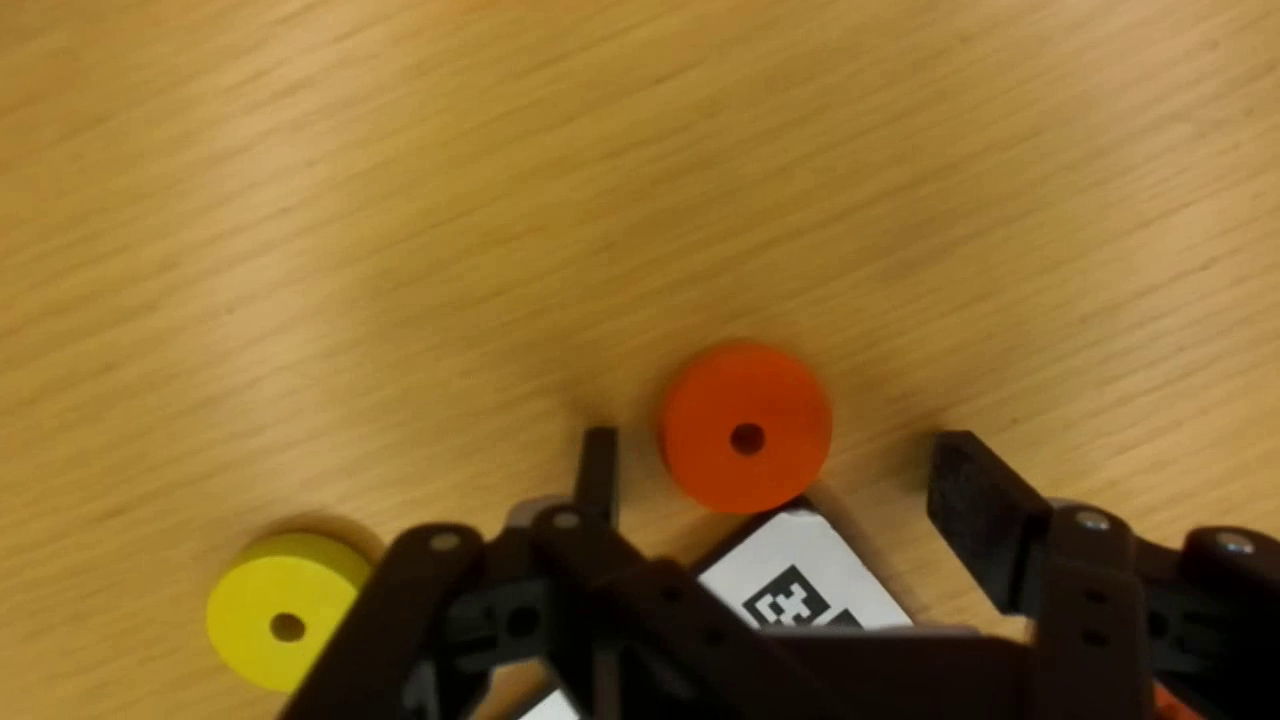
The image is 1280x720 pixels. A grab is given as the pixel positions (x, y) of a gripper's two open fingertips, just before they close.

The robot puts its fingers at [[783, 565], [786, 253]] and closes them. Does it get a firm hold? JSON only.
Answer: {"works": false, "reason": "blocked"}

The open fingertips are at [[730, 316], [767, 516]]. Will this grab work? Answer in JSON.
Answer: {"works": false, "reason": "blocked"}

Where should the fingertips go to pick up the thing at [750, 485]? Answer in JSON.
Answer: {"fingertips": [[617, 477], [864, 364]]}

